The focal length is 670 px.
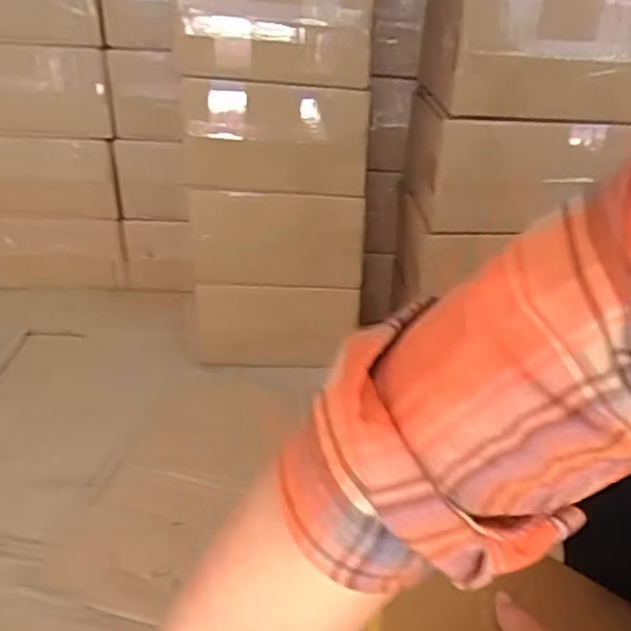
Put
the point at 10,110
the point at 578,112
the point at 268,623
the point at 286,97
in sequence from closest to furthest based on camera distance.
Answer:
the point at 268,623 < the point at 578,112 < the point at 286,97 < the point at 10,110

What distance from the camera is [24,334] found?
1.227 meters

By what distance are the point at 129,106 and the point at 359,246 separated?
484 millimetres

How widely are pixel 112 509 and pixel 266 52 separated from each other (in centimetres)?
62.9

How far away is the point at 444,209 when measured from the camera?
0.878 meters

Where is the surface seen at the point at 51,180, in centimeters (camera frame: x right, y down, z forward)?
(-47.3, -24.6, 127.4)

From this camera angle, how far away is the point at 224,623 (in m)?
0.250

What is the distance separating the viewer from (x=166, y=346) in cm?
119.1

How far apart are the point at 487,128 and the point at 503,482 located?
0.698m

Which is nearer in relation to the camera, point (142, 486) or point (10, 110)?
point (142, 486)

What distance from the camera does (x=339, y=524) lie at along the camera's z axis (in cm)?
22.3

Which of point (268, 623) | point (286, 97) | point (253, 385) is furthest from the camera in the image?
point (253, 385)

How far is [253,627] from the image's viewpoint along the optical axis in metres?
0.246

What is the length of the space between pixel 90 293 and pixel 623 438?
1.293 meters

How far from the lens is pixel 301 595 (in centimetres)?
23.8

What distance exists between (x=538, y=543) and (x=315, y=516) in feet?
0.253

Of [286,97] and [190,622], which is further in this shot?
[286,97]

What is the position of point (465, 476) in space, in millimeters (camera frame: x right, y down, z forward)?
(48, 51, 209)

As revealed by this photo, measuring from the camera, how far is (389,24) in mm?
1046

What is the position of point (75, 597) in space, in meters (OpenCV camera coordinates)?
(-0.251, 0.299, 0.746)

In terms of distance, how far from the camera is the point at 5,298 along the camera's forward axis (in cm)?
135.2

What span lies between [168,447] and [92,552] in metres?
0.172

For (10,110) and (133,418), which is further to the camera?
(10,110)
